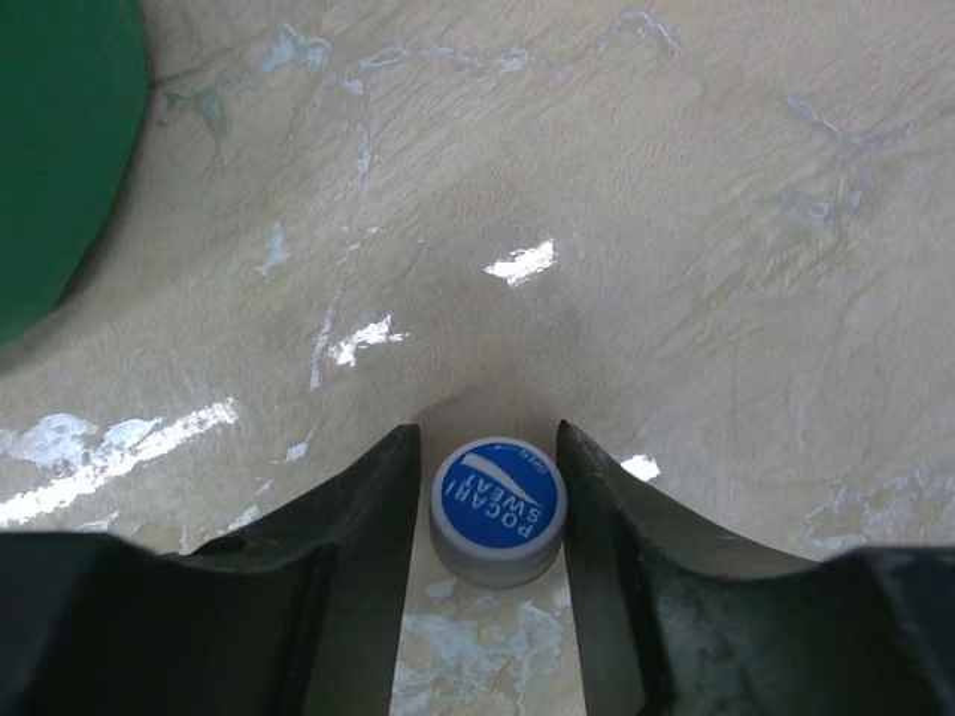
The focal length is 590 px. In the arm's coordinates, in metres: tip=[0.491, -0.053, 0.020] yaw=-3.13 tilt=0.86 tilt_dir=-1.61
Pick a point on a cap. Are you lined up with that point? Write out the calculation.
Cap: pixel (499, 495)
Spot straight below the gripper: (483, 437)
Error right in the image ~ 0.002 m
Error up in the image ~ -0.009 m
Image right, in the arm's axes = (cos(yaw), sin(yaw)) = (cos(-3.13), sin(-3.13)) = (-1.000, -0.012)
Image up, in the arm's axes = (-sin(yaw), cos(yaw)) = (0.012, -1.000)
Move = error right * image right + error up * image up = 0.002 * (-1.000, -0.012) + (-0.009) * (0.012, -1.000) = (-0.002, 0.009) m
Goal = tip + move = (0.491, -0.053) + (-0.002, 0.009) = (0.489, -0.044) m
Distance to move = sqrt((-0.002)**2 + 0.009**2) = 0.009 m
Lined up (within 0.02 m)? 0.009 < 0.02, so yes
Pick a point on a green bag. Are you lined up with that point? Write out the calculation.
Green bag: pixel (75, 78)
Spot straight below the gripper: (483, 437)
Error right in the image ~ -0.077 m
Error up in the image ~ 0.073 m
Image right, in the arm's axes = (cos(yaw), sin(yaw)) = (cos(-3.13), sin(-3.13)) = (-1.000, -0.012)
Image up, in the arm's axes = (-sin(yaw), cos(yaw)) = (0.012, -1.000)
Move = error right * image right + error up * image up = -0.077 * (-1.000, -0.012) + 0.073 * (0.012, -1.000) = (0.078, -0.072) m
Goal = tip + move = (0.491, -0.053) + (0.078, -0.072) = (0.569, -0.125) m
Distance to move = sqrt(0.078**2 + (-0.072)**2) = 0.106 m
Lined up (within 0.02 m)? 0.106 >= 0.02, so no
